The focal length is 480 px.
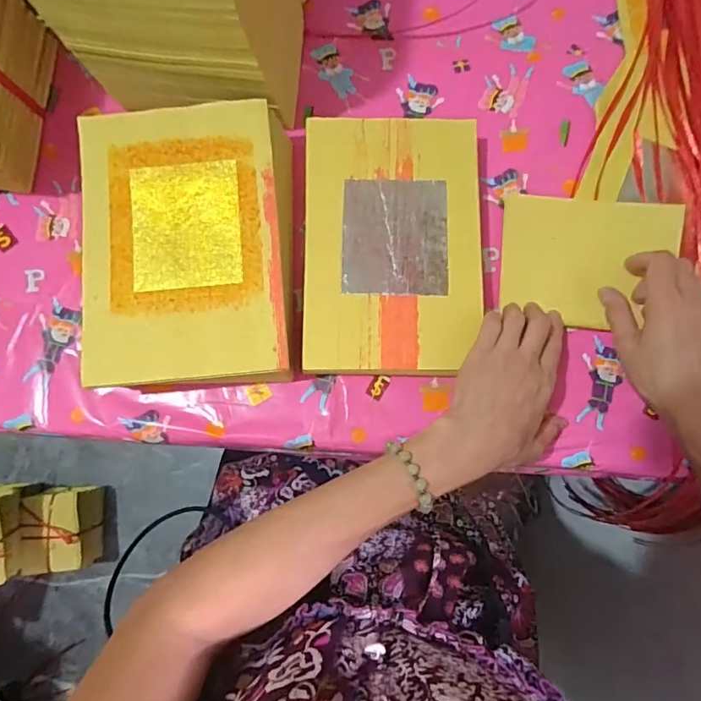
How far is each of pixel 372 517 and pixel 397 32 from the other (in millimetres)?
464

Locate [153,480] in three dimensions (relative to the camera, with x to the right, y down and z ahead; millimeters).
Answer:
(-464, 309, 1160)

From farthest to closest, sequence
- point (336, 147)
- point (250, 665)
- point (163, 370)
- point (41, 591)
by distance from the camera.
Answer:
point (41, 591) > point (336, 147) > point (163, 370) > point (250, 665)

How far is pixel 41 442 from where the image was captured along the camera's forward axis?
3.974ft

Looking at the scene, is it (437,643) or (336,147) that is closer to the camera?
(437,643)

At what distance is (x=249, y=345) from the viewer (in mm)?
389

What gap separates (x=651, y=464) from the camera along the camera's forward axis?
0.412 metres

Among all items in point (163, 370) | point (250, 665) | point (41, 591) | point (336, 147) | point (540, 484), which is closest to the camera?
point (250, 665)

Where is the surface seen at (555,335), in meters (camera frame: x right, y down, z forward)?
(0.172, -0.013, 0.397)

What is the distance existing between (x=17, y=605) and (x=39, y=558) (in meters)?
0.221

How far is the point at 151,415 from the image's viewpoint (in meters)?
0.439

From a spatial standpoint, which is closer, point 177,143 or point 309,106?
point 177,143

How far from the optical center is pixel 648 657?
0.631 meters

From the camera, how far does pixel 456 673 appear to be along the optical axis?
0.274 meters

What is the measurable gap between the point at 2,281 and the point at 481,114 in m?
0.477

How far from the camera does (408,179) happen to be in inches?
16.90

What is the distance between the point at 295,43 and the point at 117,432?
1.310 feet

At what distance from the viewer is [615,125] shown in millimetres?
456

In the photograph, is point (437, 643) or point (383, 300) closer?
point (437, 643)

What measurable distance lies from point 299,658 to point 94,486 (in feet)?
3.436

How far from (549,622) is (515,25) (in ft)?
3.097

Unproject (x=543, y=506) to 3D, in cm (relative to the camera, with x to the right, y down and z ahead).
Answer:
(39.6, 32.1, 96.5)

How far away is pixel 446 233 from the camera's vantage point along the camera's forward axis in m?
0.418
